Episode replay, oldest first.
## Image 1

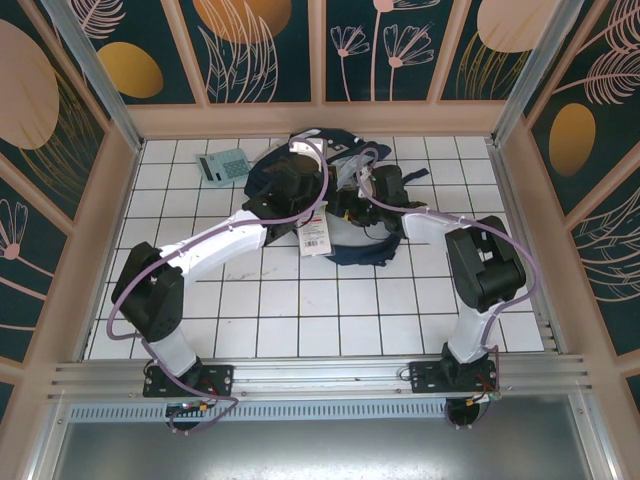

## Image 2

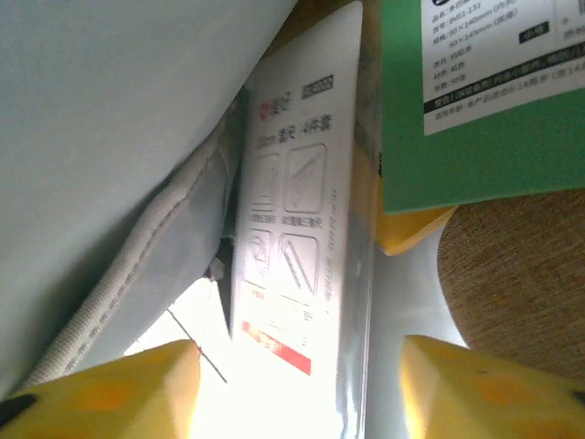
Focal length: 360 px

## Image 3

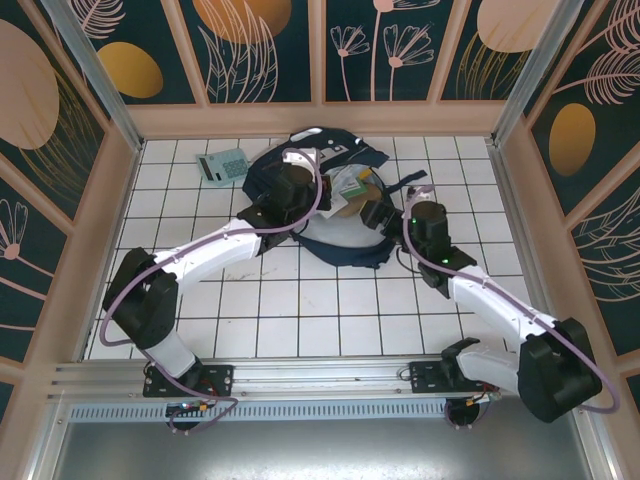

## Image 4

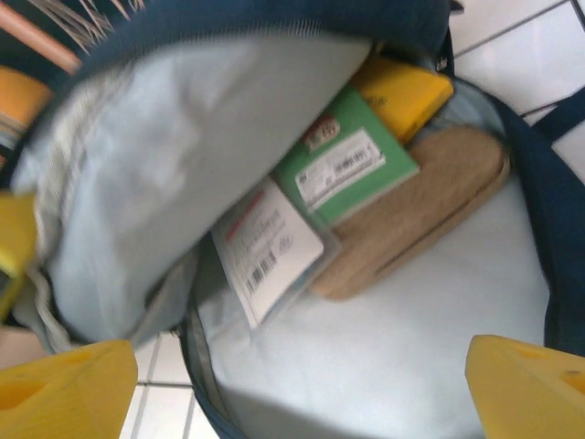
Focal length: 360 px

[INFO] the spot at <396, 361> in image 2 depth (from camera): 0.194 meters
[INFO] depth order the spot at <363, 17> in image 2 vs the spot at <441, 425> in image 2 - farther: The spot at <363, 17> in image 2
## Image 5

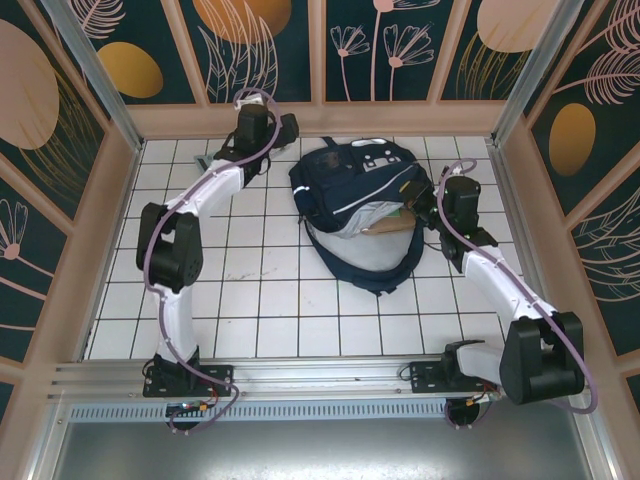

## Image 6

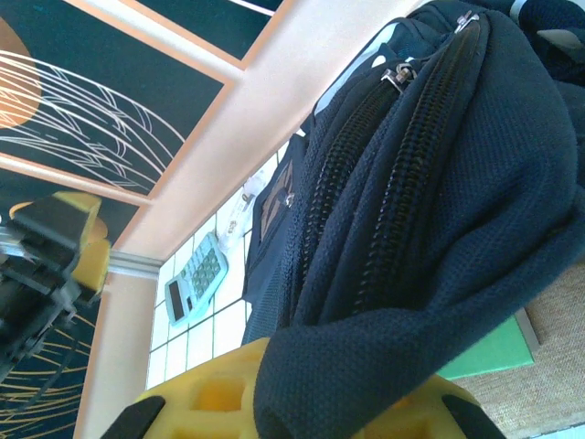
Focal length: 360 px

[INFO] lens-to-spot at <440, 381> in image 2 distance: 0.070 meters
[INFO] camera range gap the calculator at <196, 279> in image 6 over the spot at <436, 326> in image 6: 0.560 meters
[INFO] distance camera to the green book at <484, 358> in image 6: 0.242 meters
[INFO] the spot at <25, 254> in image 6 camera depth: 0.305 meters
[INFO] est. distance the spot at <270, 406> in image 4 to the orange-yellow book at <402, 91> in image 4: 0.256 meters
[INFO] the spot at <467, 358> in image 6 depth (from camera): 0.249 meters
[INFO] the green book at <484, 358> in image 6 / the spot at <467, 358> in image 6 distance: 0.011 meters
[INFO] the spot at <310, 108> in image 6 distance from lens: 0.529 meters
